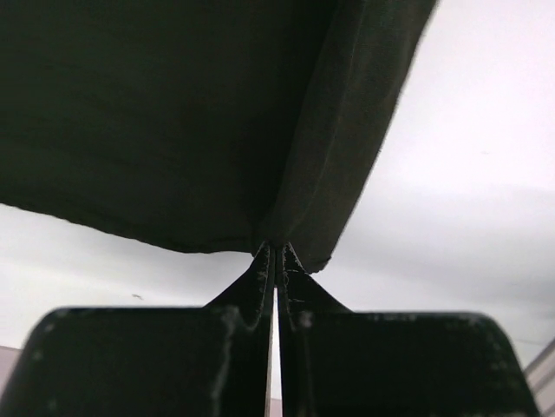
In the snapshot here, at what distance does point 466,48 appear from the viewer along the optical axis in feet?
0.53

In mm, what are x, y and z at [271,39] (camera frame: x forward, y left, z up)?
(160, 4, 78)

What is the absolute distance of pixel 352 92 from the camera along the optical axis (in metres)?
0.17

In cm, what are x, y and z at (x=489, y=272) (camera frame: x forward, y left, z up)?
(23.1, -14.5, -4.6)

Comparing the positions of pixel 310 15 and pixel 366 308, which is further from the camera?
pixel 366 308

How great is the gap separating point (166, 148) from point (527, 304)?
0.895 ft

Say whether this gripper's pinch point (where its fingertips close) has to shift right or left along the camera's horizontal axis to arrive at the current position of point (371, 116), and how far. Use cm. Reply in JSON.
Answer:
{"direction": "right", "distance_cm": 4.9}

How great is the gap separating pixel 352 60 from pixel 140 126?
11.7 cm

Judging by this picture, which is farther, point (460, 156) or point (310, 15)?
point (460, 156)

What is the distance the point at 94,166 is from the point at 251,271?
145mm

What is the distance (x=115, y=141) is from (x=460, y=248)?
0.23 metres

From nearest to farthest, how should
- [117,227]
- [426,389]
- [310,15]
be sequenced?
[426,389]
[310,15]
[117,227]

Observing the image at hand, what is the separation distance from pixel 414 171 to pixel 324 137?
6.1cm

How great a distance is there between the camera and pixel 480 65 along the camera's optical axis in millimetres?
165

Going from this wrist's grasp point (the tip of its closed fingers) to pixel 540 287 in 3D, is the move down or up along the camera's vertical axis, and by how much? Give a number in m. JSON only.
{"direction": "down", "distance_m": 0.040}

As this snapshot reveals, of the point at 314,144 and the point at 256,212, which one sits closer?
the point at 314,144

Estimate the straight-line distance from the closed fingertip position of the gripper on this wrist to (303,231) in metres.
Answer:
0.06

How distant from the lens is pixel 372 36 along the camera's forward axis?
0.15m

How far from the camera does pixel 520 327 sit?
25.6cm

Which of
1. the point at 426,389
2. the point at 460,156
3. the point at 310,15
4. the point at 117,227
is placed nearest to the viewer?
the point at 426,389

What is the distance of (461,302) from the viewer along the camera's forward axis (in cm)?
24.7

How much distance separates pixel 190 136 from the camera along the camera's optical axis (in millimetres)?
188

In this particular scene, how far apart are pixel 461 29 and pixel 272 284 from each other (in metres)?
0.15

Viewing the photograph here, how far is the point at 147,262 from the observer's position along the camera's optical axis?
0.25 metres

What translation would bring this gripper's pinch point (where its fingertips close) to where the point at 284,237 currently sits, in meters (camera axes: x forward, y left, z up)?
(0.053, -0.005, -0.001)

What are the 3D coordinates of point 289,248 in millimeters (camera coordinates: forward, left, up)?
(137, -4, -17)

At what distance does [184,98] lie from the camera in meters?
0.18
